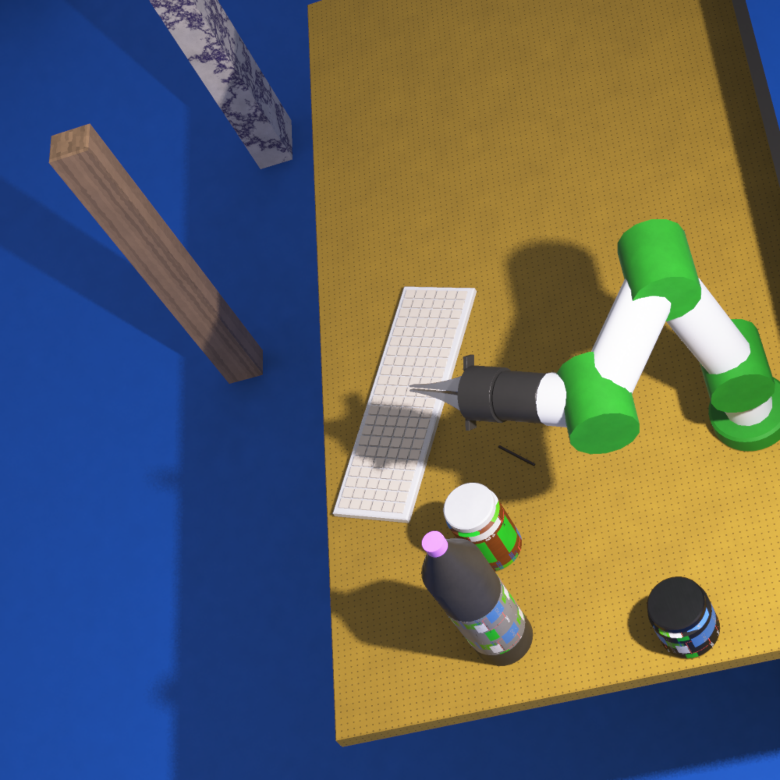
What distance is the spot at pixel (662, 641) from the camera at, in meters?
Maybe 2.24 meters.
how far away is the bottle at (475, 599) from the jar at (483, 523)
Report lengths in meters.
0.17 meters
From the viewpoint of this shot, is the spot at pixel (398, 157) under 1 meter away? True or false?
false
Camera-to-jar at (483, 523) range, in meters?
2.33 meters from the camera.
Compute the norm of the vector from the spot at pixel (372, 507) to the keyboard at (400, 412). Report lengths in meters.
Best guess: 0.17 meters.
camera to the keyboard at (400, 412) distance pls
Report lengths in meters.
Around 2.64 meters.
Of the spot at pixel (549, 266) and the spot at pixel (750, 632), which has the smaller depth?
the spot at pixel (750, 632)
